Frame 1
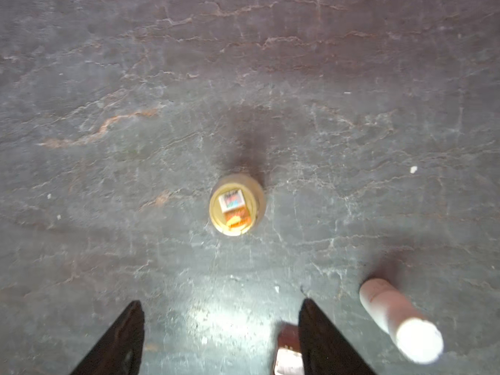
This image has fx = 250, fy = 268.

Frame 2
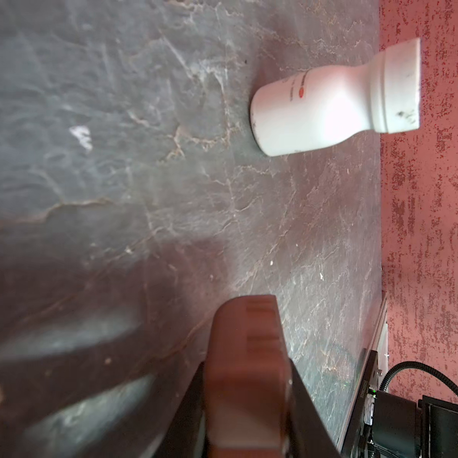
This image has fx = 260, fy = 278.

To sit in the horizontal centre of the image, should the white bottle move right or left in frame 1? left
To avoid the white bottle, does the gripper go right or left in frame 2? left
